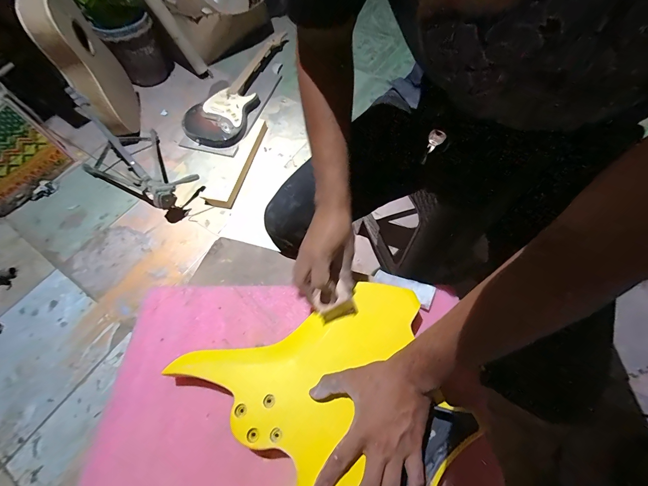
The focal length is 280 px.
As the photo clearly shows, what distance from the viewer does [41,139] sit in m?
1.092

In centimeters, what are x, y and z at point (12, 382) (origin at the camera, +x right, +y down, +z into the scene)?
(-88.9, 39.9, 79.4)

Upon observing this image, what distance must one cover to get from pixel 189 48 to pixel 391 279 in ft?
5.299

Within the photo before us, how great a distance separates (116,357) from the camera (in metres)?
0.817

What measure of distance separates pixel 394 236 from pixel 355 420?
737mm

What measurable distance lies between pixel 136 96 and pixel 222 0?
0.674m

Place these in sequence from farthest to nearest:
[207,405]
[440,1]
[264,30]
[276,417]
[264,30] → [207,405] → [276,417] → [440,1]

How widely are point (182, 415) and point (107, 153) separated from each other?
1212 millimetres

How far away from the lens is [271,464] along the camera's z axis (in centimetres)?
36.0

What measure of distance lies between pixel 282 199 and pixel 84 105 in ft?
3.488

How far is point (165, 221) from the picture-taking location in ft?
3.442

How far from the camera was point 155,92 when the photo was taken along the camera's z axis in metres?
1.462

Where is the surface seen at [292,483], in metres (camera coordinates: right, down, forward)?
(-0.040, 0.301, 0.348)

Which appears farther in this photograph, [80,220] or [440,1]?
[80,220]

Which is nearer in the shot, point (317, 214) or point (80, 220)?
point (317, 214)

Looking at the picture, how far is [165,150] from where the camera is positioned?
1215 mm

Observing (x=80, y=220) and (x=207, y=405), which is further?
(x=80, y=220)

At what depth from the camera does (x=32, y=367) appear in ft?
2.653

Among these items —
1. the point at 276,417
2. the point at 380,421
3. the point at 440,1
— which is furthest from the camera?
the point at 276,417

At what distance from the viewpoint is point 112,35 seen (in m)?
1.147

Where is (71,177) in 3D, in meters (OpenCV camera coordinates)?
(-1.061, -0.274, 1.168)

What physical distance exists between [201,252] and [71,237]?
50.8cm

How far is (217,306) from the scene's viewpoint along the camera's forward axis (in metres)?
0.481
